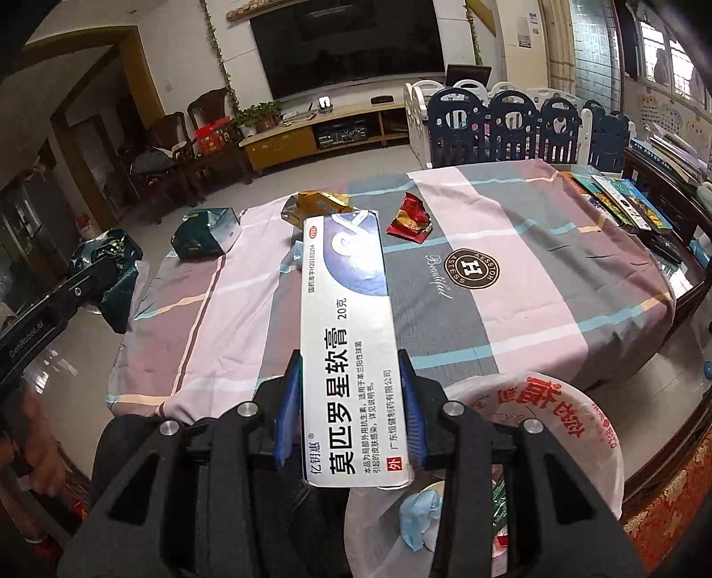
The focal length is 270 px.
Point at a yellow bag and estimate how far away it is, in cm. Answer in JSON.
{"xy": [318, 202], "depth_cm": 42.2}
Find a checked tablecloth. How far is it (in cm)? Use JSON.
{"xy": [490, 319], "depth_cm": 30.3}
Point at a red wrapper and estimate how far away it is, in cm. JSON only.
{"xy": [410, 217], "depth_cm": 45.2}
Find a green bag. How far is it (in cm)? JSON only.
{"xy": [204, 232], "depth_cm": 50.7}
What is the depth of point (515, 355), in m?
0.262
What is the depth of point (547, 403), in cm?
22.3
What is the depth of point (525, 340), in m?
0.271
